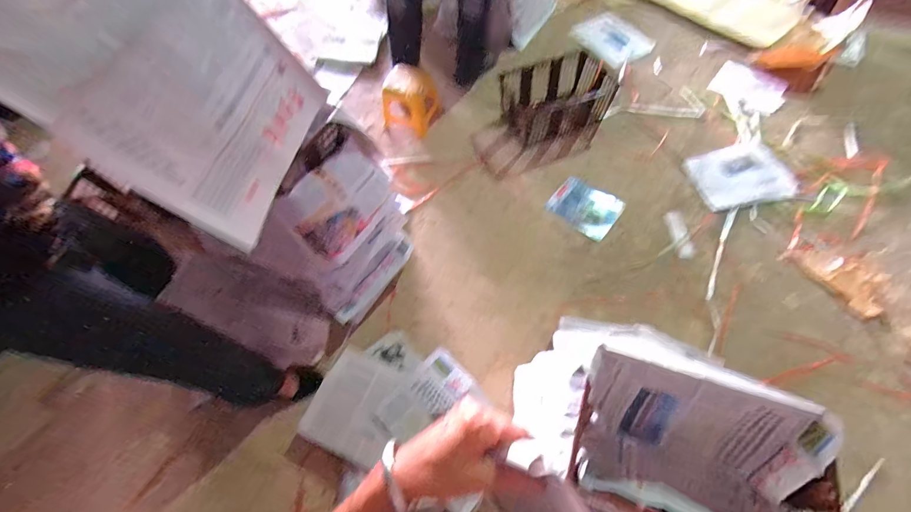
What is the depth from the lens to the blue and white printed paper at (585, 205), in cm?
156.0
